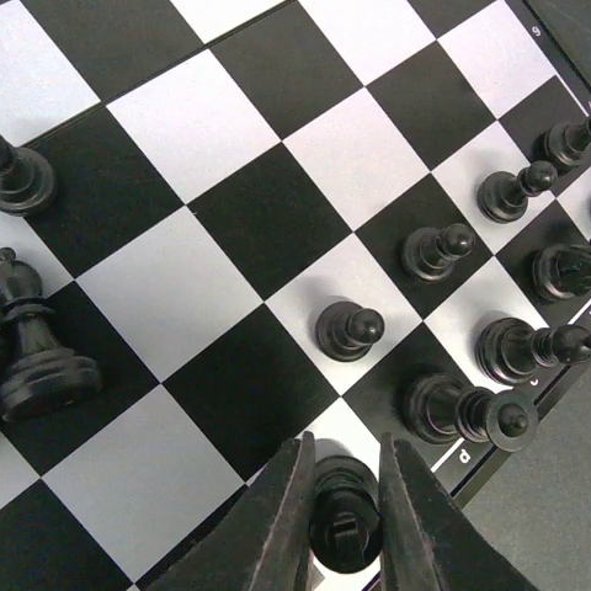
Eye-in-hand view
What is the forward (approach-axis) distance from the jaw tips to the board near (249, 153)? (in inches)
Answer: about 2.4 inches
If the gripper were to line up with the board, would it shift left or right?
Answer: left
What up/down adjustment of the end effector, in its own frame, centers it on the board? (in inches)
Answer: up by 2.0 inches
